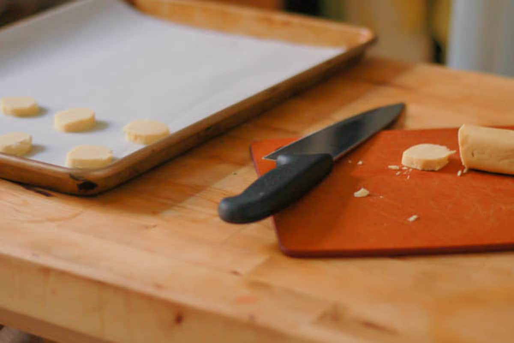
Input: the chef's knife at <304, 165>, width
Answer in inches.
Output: approx. 1.8 inches
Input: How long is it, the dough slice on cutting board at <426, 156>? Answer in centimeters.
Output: approx. 5.4 centimeters
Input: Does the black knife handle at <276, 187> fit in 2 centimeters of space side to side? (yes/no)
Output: no
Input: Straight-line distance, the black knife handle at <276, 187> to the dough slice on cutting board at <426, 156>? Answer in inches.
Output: approx. 7.2 inches
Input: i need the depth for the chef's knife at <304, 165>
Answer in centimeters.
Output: approx. 103.9 centimeters
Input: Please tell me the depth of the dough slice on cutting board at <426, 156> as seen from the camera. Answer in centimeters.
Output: approx. 109.0 centimeters
